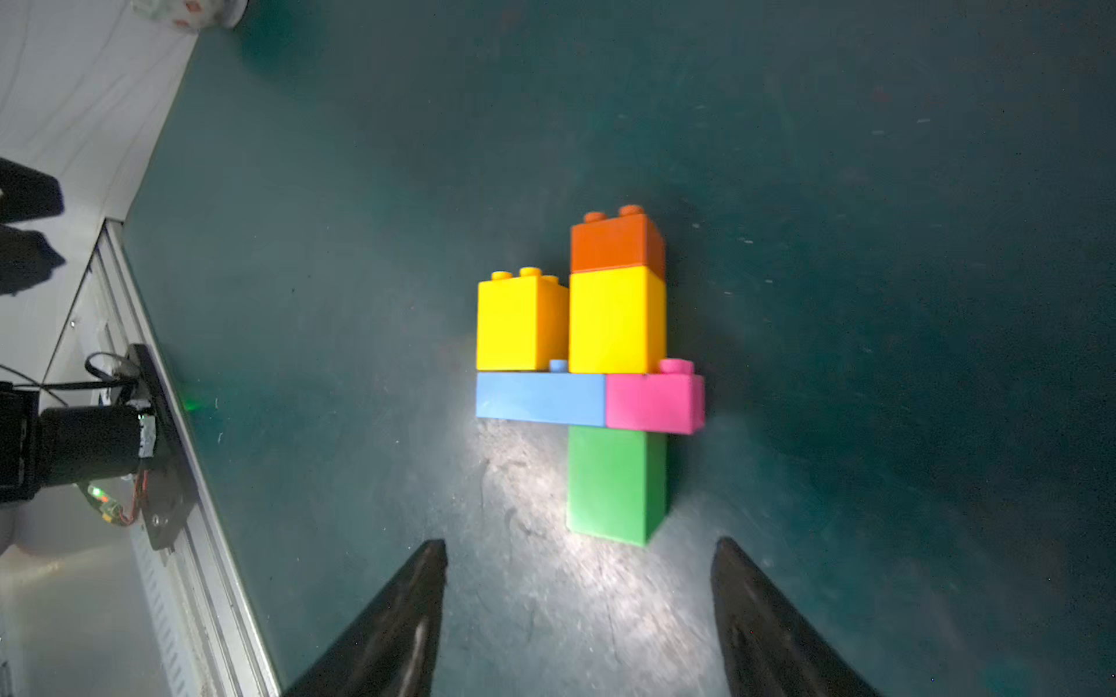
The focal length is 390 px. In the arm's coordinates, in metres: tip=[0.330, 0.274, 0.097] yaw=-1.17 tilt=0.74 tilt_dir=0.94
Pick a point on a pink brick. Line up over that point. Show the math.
Pink brick: at (655, 402)
Going straight down, the gripper lands at: (632, 512)
Offset right in the image ≈ 0.012 m
Offset up in the image ≈ 0.037 m
Image right, in the arm's axes = (cos(yaw), sin(yaw)) = (cos(-1.17), sin(-1.17)) = (0.390, -0.921)
Image up, in the arm's axes = (-sin(yaw), cos(yaw)) = (0.921, 0.390)
Move = offset right × image right + offset up × image up = 0.012 × (0.390, -0.921) + 0.037 × (0.921, 0.390) = (0.039, 0.003) m
New position = tip + move = (0.330, 0.274) + (0.039, 0.003) = (0.369, 0.277) m
Length of the move = √(0.039² + 0.003²) = 0.039 m
Lined up to begin with (within 0.02 m)? 0.039 ≥ 0.02, so no
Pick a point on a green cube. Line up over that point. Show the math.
Green cube: at (616, 482)
Going straight down, the gripper lands at: (632, 512)
Offset right in the image ≈ -0.006 m
Offset up in the image ≈ 0.009 m
Image right, in the arm's axes = (cos(yaw), sin(yaw)) = (cos(-1.17), sin(-1.17)) = (0.390, -0.921)
Image up, in the arm's axes = (-sin(yaw), cos(yaw)) = (0.921, 0.390)
Move = offset right × image right + offset up × image up = -0.006 × (0.390, -0.921) + 0.009 × (0.921, 0.390) = (0.006, 0.009) m
New position = tip + move = (0.330, 0.274) + (0.006, 0.009) = (0.336, 0.283) m
Length of the move = √(0.006² + 0.009²) = 0.011 m
Lined up to begin with (within 0.02 m)? 0.011 < 0.02, so yes
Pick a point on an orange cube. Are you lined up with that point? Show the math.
Orange cube: at (616, 245)
Going straight down, the gripper lands at: (632, 512)
Offset right in the image ≈ -0.002 m
Offset up in the image ≈ 0.094 m
Image right, in the arm's axes = (cos(yaw), sin(yaw)) = (cos(-1.17), sin(-1.17)) = (0.390, -0.921)
Image up, in the arm's axes = (-sin(yaw), cos(yaw)) = (0.921, 0.390)
Move = offset right × image right + offset up × image up = -0.002 × (0.390, -0.921) + 0.094 × (0.921, 0.390) = (0.086, 0.039) m
New position = tip + move = (0.330, 0.274) + (0.086, 0.039) = (0.416, 0.313) m
Length of the move = √(0.086² + 0.039²) = 0.094 m
Lined up (within 0.02 m)? 0.094 ≥ 0.02, so no
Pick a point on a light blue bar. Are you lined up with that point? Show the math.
Light blue bar: at (539, 399)
Going straight down, the gripper lands at: (632, 512)
Offset right in the image ≈ -0.037 m
Offset up in the image ≈ 0.038 m
Image right, in the arm's axes = (cos(yaw), sin(yaw)) = (cos(-1.17), sin(-1.17)) = (0.390, -0.921)
Image up, in the arm's axes = (-sin(yaw), cos(yaw)) = (0.921, 0.390)
Move = offset right × image right + offset up × image up = -0.037 × (0.390, -0.921) + 0.038 × (0.921, 0.390) = (0.021, 0.049) m
New position = tip + move = (0.330, 0.274) + (0.021, 0.049) = (0.351, 0.323) m
Length of the move = √(0.021² + 0.049²) = 0.053 m
Lined up (within 0.02 m)? 0.053 ≥ 0.02, so no
